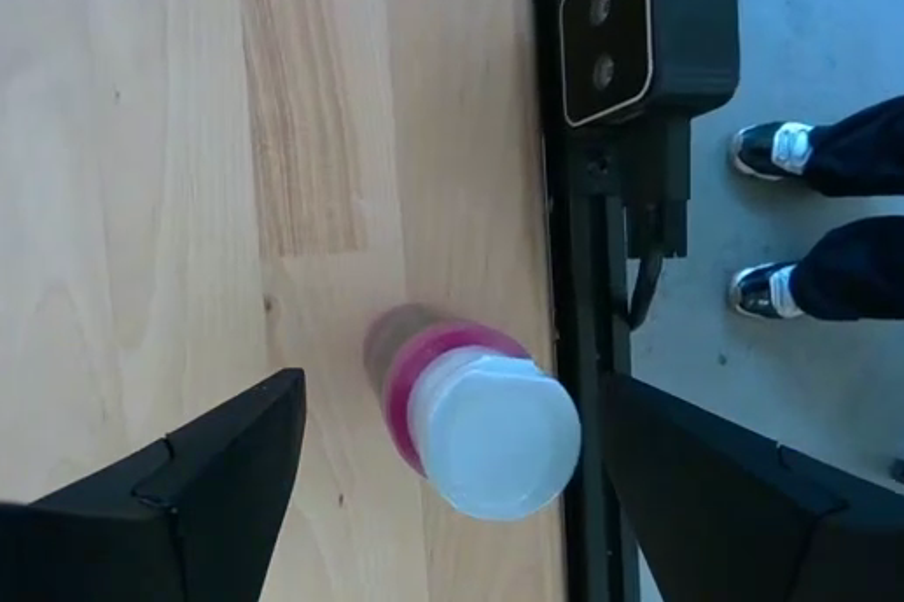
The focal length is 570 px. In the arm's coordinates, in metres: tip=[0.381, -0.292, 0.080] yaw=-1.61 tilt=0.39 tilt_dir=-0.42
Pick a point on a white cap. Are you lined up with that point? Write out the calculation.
White cap: at (493, 424)
Going straight down, the gripper lands at: (449, 395)
Error right in the image ≈ 0.003 m
Error up in the image ≈ -0.003 m
Image right, in the arm's axes = (cos(yaw), sin(yaw)) = (cos(-1.61), sin(-1.61)) = (-0.039, -0.999)
Image up, in the arm's axes = (-sin(yaw), cos(yaw)) = (0.999, -0.039)
Move = error right × image right + error up × image up = 0.003 × (-0.039, -0.999) + (-0.003) × (0.999, -0.039) = (-0.003, -0.003) m
Target = tip + move = (0.381, -0.292) + (-0.003, -0.003) = (0.378, -0.295) m
Distance to move = √((-0.003)² + (-0.003)²) = 0.004 m
Lined up (within 0.02 m)? 0.004 < 0.02, so yes
